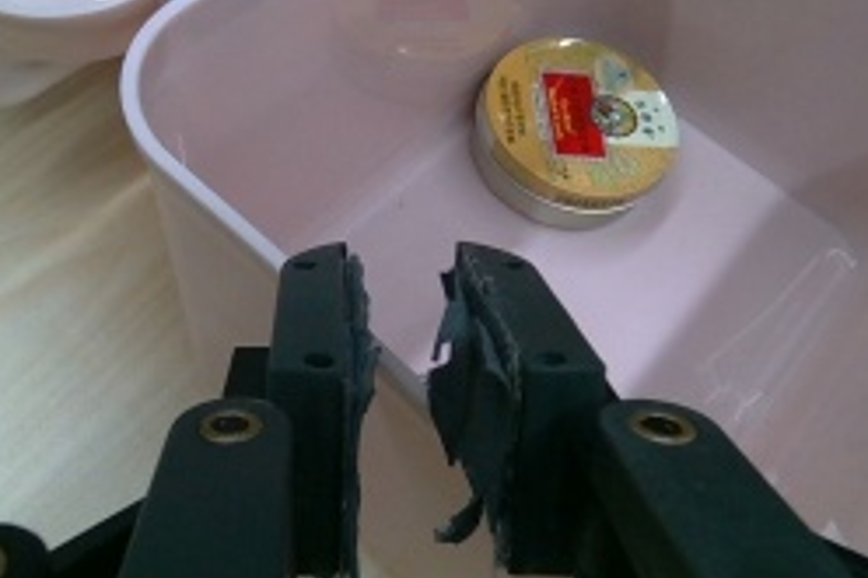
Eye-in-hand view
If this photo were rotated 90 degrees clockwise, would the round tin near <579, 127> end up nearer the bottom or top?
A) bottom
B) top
A) bottom
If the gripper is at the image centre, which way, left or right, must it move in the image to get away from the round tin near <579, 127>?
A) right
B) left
B) left
